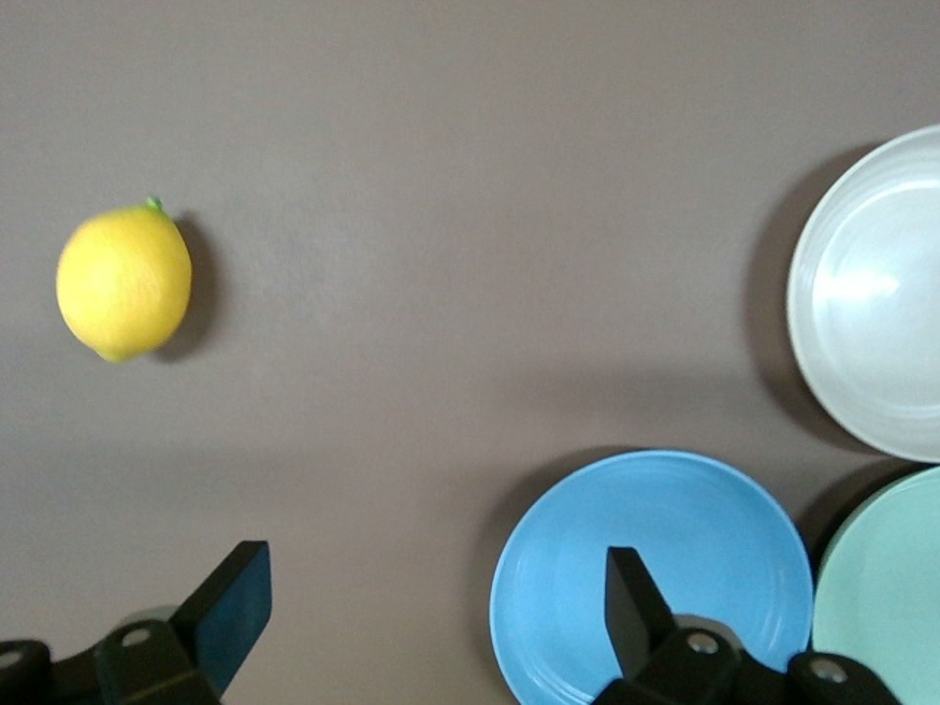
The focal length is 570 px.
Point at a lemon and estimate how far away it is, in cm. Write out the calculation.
Position in the image: (125, 268)
Opposite edges: (98, 215), (150, 349)
Apparent size = √((150 − 98)² + (349 − 215)²) = 144 px
Actual size ≈ 7.5 cm
Distance = focal length × actual size / apparent size = 570 × 7.5 / 144 = 29.7 cm
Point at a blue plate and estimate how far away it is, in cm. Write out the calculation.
Position in the image: (723, 551)
Opposite edges: (491, 597), (803, 545)
Apparent size = √((803 − 491)² + (597 − 545)²) = 316 px
Actual size ≈ 19.2 cm
Distance = focal length × actual size / apparent size = 570 × 19.2 / 316 = 34.6 cm
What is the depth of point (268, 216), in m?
0.347
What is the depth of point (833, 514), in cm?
36.7
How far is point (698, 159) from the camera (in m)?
0.349
